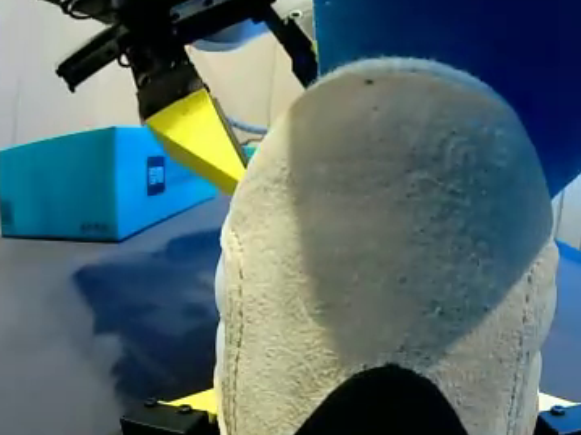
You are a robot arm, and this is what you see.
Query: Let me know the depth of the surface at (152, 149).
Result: 46.4 centimeters
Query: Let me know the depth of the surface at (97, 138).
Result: 37.0 centimeters
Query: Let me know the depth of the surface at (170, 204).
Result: 53.5 centimeters
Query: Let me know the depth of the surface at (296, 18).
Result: 12.5 centimeters
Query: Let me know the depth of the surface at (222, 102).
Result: 263.7 centimeters
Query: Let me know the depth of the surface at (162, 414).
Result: 7.9 centimeters
